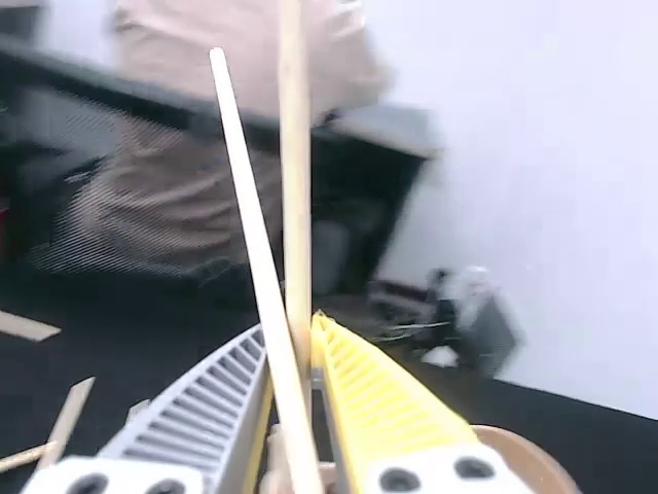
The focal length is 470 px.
Is it the point at (529, 114) or the point at (636, 239) that's closer to the camera? Use a full sentence.

Of the two, the point at (529, 114) and the point at (636, 239), the one nearest the camera is the point at (636, 239).

For this image, is the camera closer to the point at (461, 466) or not, when compared with the point at (506, 75)? Answer yes or no.

Yes.

In this photo, does the point at (630, 250) lie less than 5.1 feet from the point the shot was taken from? Answer yes or no.

Yes.

What is the direct line distance between the point at (506, 75) and the point at (461, 466)? Use a full sentence.

The point at (461, 466) lies at a distance from the point at (506, 75) of about 4.6 feet.

So is the point at (475, 58) further from the camera than 6 feet, would you say? Answer yes or no.

No.

